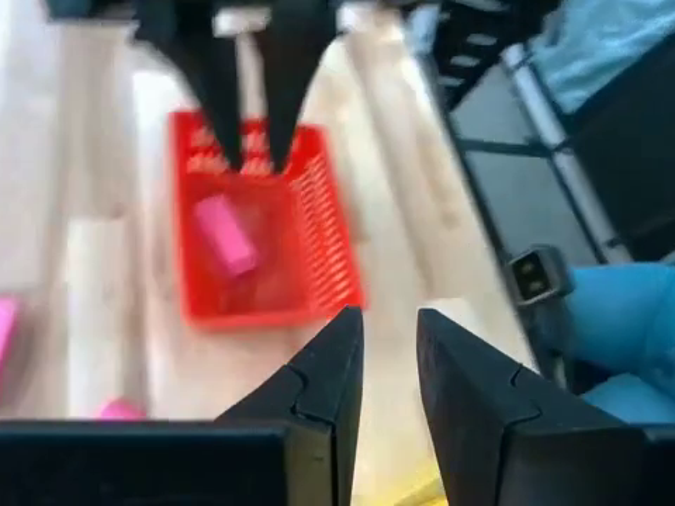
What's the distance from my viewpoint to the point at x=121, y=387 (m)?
0.272 meters.

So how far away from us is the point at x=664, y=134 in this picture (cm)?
185.0 centimeters.

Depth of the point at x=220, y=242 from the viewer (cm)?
32.7 centimeters.

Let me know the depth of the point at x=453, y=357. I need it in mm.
78 millimeters.

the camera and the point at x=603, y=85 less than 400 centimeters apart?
Yes.

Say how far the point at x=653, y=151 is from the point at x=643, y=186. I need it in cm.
15.1 centimeters.

